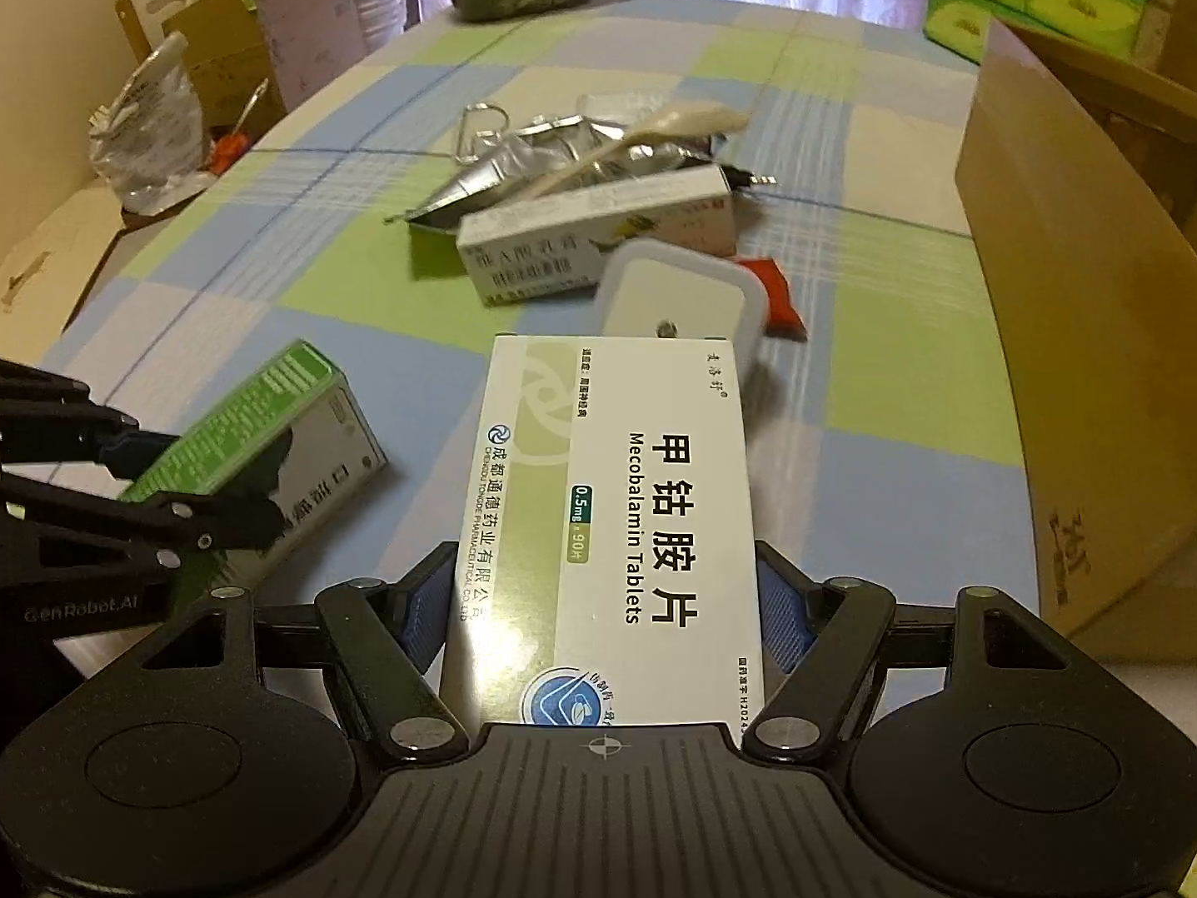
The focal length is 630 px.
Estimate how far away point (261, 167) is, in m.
0.434
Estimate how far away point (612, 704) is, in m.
0.109
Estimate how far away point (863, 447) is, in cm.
23.6
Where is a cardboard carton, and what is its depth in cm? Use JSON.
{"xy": [1121, 362], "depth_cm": 14.9}
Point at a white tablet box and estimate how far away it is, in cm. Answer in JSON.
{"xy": [605, 536], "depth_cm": 13.0}
